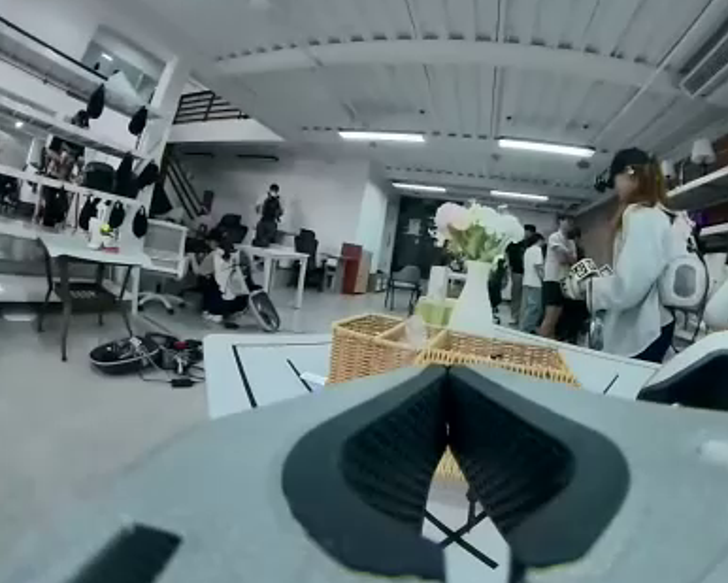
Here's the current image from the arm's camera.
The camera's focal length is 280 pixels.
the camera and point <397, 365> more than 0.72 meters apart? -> No.
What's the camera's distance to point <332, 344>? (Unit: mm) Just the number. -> 400
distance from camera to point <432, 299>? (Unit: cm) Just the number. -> 195.9
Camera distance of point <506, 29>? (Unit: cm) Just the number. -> 146.5
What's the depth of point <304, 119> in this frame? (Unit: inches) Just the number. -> 167.9
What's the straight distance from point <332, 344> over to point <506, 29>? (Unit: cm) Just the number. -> 264.4
